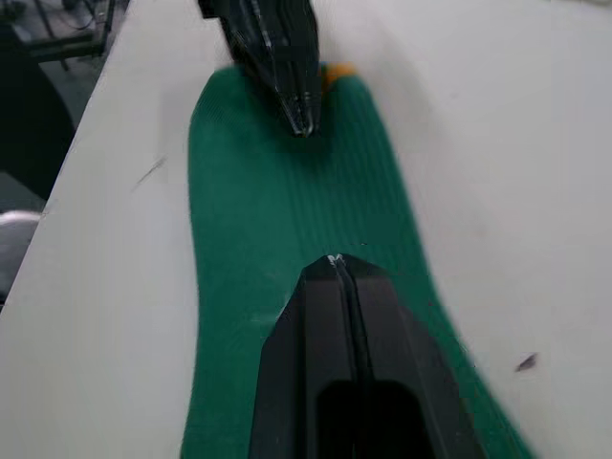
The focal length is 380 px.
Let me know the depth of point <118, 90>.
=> That's 19.9 cm.
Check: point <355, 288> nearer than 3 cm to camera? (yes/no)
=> No.
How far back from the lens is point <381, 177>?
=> Looks like 13.6 cm.
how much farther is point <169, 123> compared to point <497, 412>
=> 7.8 cm, approximately.
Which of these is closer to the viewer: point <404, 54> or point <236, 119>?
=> Point <236, 119>, it seems.
